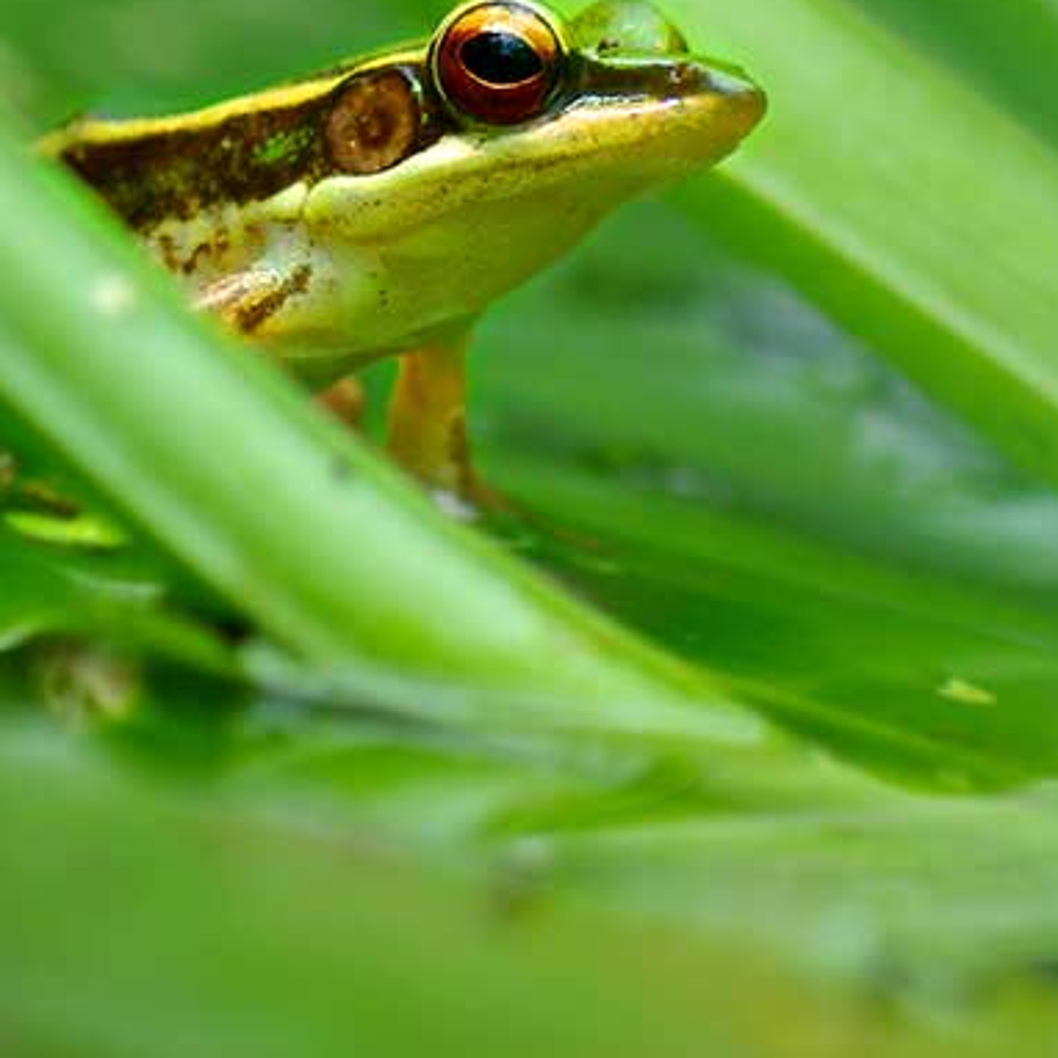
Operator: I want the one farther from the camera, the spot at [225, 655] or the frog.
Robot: The frog
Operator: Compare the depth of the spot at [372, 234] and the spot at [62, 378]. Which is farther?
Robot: The spot at [372, 234]
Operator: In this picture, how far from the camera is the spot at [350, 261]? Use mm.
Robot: 167 mm
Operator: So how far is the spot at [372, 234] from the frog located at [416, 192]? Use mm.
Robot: 3 mm
